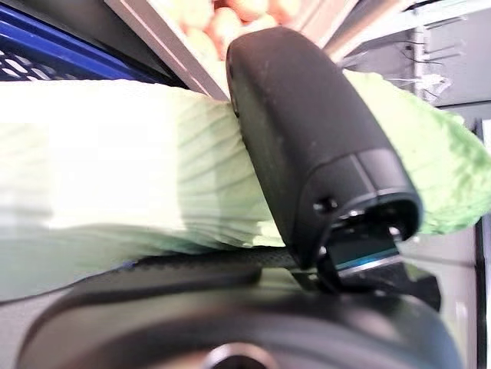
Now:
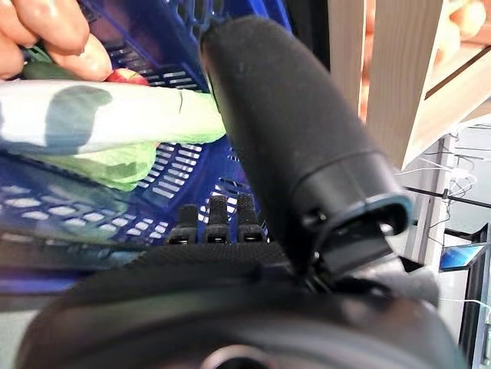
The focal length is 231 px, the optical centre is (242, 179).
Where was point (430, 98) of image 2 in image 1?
hidden
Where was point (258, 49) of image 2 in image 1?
moved
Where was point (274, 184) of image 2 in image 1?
on the gripper
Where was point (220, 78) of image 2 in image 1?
on the gripper
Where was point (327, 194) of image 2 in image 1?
moved
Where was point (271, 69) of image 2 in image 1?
moved
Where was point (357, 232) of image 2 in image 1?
on the gripper
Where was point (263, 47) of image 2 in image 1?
moved
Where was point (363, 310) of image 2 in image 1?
on the gripper
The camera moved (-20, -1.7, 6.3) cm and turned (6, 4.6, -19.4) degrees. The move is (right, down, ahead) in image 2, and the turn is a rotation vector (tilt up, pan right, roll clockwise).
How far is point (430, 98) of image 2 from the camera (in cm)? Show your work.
Same point in image 1: hidden, so can't triangulate
Depth by eye ≈ 34.4 cm
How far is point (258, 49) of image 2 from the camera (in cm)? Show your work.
Same point in image 1: it moved, so can't triangulate
Depth by eye ≈ 7.2 cm
